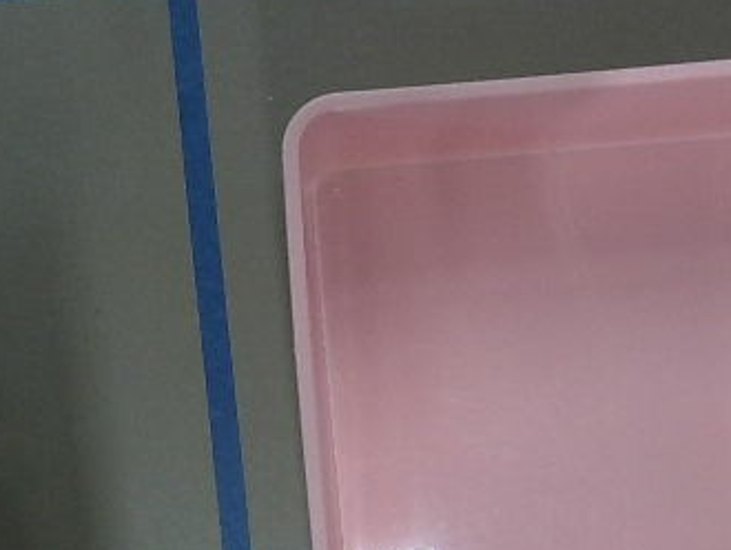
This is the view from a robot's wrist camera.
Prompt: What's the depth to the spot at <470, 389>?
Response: Roughly 368 millimeters.

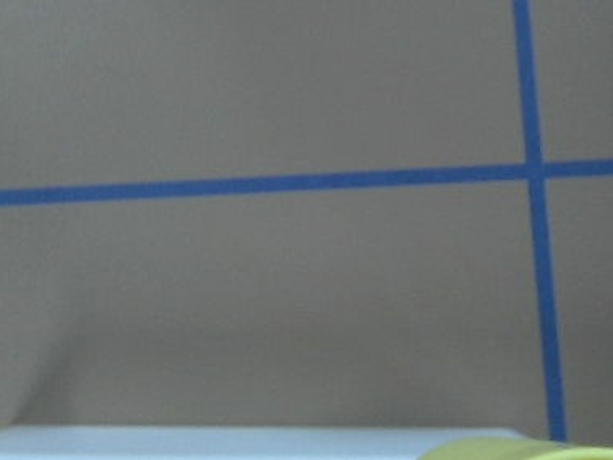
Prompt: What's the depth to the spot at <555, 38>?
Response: Roughly 442 millimeters.

